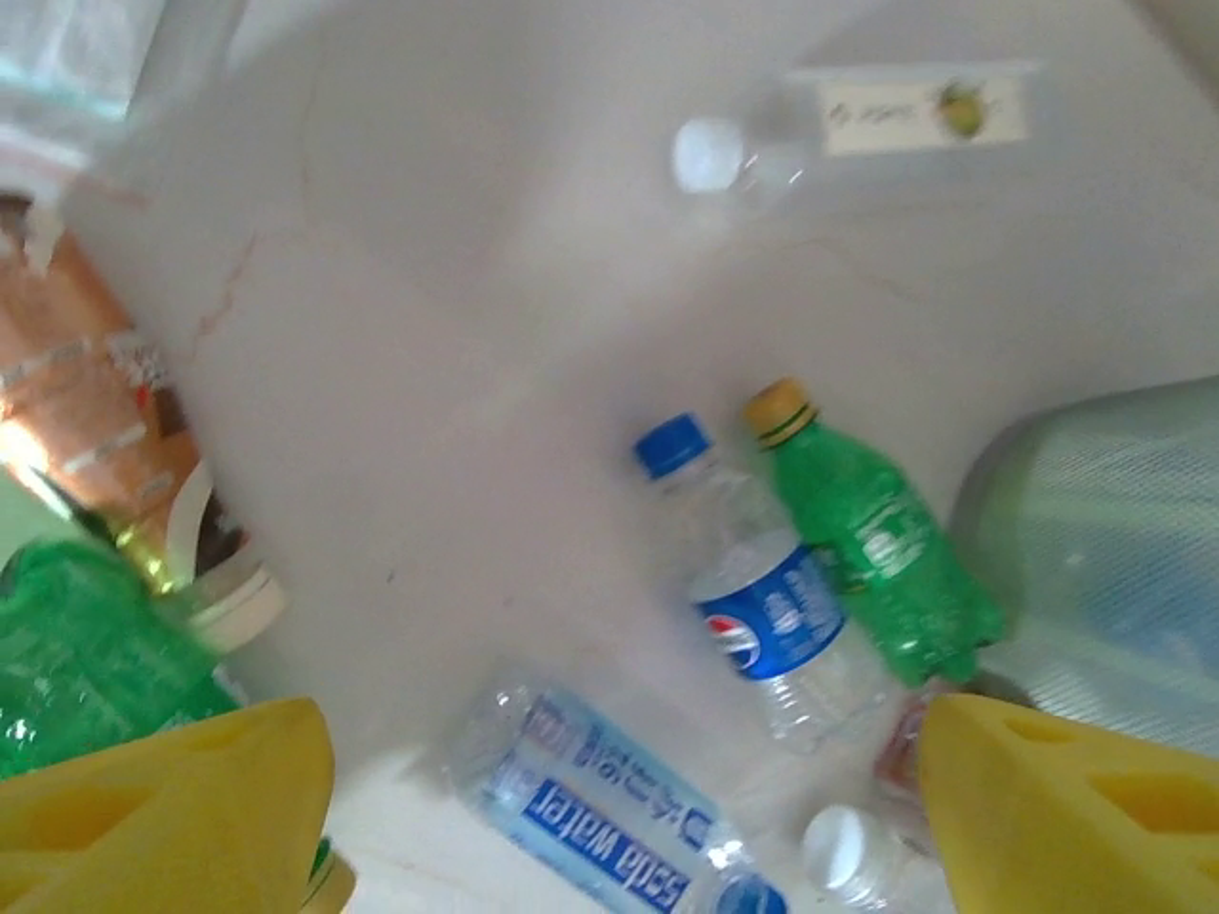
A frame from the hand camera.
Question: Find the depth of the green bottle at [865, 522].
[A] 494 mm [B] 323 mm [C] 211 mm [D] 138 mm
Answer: B

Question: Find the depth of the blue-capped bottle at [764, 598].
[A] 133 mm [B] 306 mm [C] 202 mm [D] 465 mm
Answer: B

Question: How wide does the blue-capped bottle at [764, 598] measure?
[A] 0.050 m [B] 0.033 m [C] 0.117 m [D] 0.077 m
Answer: A

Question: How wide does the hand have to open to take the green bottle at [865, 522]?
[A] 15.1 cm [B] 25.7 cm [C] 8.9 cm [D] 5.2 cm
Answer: D

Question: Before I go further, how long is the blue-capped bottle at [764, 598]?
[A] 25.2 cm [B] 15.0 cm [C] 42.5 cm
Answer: B

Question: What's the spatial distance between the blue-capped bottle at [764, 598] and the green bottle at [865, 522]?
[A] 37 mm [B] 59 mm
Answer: B

